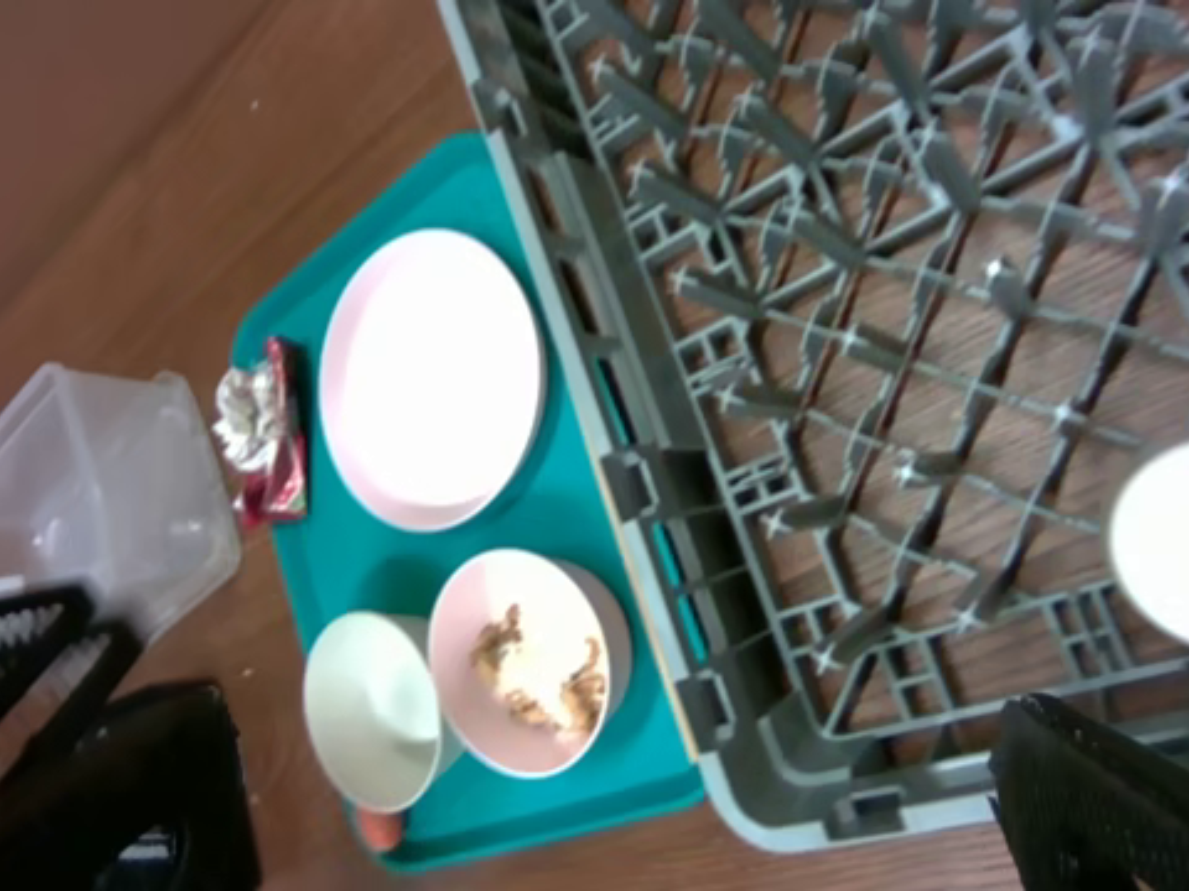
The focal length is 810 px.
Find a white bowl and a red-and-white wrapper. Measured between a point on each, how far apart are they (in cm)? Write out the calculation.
White bowl: pixel (385, 743), depth ≈ 52.4 cm
Red-and-white wrapper: pixel (258, 431), depth ≈ 57.1 cm
Difference across the image ≈ 22.9 cm
Depth difference = 57.1 − 52.4 = 4.7 cm
Straight-line distance = √(difference across the image² + depth difference²) = √(22.9² + 4.7²) = 23.4 cm
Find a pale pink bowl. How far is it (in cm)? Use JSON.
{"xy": [506, 577], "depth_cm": 46.0}
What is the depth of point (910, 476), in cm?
34.4
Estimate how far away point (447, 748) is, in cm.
46.2
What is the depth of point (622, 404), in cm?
36.3
